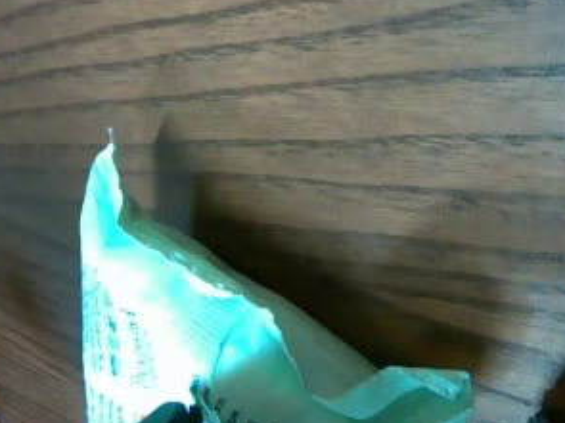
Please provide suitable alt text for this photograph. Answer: A crinkled, printed packet resting on a wood-grain surface.
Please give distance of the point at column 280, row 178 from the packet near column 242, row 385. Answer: 1.4 in
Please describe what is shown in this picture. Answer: A crumpled, pale green-tinted packet with printed text lies on a brown wood-grain surface, casting a dark shadow, with dark objects partly visible at the lower edge of the frame.
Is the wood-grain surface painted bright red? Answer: No, it is brown.
